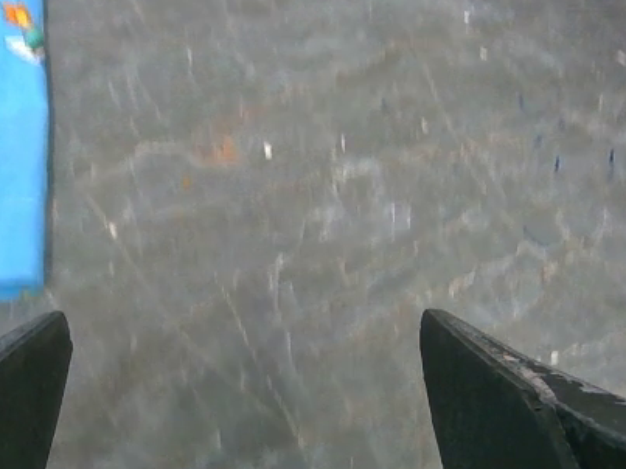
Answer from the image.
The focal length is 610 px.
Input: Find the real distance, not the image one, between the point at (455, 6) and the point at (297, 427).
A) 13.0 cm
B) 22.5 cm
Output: B) 22.5 cm
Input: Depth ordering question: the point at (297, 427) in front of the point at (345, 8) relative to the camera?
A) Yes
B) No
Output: A) Yes
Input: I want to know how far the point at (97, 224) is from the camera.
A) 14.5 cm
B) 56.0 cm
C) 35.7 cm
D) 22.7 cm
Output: D) 22.7 cm
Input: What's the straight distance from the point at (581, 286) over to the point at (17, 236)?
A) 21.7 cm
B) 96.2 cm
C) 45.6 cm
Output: A) 21.7 cm
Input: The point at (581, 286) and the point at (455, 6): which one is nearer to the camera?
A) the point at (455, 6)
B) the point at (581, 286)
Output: B) the point at (581, 286)
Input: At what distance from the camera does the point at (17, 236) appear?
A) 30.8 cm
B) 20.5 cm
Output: B) 20.5 cm
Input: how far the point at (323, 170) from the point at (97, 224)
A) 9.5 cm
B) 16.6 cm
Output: A) 9.5 cm
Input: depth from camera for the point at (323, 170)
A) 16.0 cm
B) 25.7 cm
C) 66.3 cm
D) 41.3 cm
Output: B) 25.7 cm
